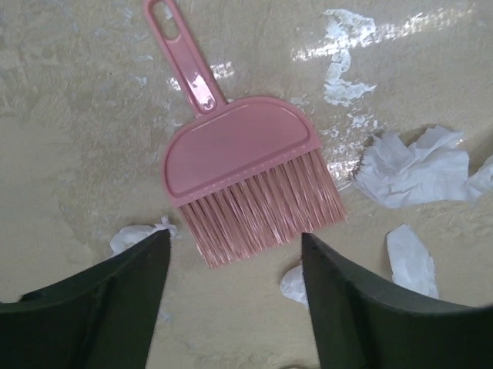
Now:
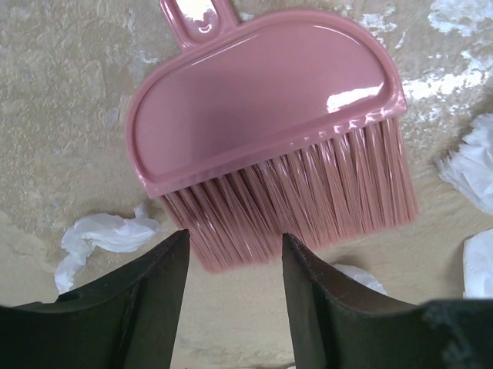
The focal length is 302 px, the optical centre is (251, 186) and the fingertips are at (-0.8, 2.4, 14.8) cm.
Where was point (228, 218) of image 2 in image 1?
[223, 222]
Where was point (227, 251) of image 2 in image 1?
[224, 250]
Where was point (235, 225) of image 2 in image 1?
[228, 228]
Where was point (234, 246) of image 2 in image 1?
[229, 245]
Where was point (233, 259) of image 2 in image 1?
[228, 258]
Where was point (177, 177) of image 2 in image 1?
[190, 193]
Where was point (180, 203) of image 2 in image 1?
[191, 211]
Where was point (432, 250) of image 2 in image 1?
[367, 244]
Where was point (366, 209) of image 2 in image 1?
[311, 211]
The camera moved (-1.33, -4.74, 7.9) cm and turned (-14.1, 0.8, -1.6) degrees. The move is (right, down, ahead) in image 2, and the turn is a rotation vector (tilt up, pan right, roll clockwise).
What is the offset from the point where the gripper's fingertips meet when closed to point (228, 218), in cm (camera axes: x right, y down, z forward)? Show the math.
Match in image 1: (223, 222)
Lens distortion: small
Without the rotation = (223, 222) rotated by (14.1, -0.8, 1.6) degrees = (219, 146)
Shift in y = 146 - 218 = -72 px
Pixels from centre = 146 - 186 = -40 px
Depth = (focal length * move down - pixels from centre * move ahead) / shift = (302 * (-4.74) - (-40) * 7.9) / (-72) = (-1431.48 - (-316)) / (-72) = -1115.48 / (-72) = 15.5 cm
Right of the camera = (x - centre x) * depth / focal length = (228 - 251) * 15.5 / 302 = -1.2 cm
Down from the camera = (y - centre y) * depth / focal length = (218 - 186) * 15.5 / 302 = 1.6 cm
Offset = (right, down, depth) - fingertips = (-1.2, 1.6, 15.5) - (-0.8, 2.4, 14.8) = (-0.4, -0.8, 0.7) cm
If I closed now, would that point be between the fingertips? maybe
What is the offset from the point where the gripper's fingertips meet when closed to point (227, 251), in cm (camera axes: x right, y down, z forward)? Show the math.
Match in image 1: (224, 250)
Lens distortion: small
Without the rotation = (224, 250) rotated by (14.1, -0.8, 1.6) degrees = (220, 174)
Shift in y = 174 - 251 = -77 px
Pixels from centre = 174 - 186 = -12 px
Depth = (focal length * move down - pixels from centre * move ahead) / shift = (302 * (-4.74) - (-12) * 7.9) / (-77) = (-1431.48 - (-94.8)) / (-77) = -1336.68 / (-77) = 17.4 cm
Right of the camera = (x - centre x) * depth / focal length = (227 - 251) * 17.4 / 302 = -1.4 cm
Down from the camera = (y - centre y) * depth / focal length = (251 - 186) * 17.4 / 302 = 3.7 cm
Offset = (right, down, depth) - fingertips = (-1.4, 3.7, 17.4) - (-0.8, 2.4, 14.8) = (-0.6, 1.3, 2.6) cm
If I closed now, would that point be between the fingertips? no
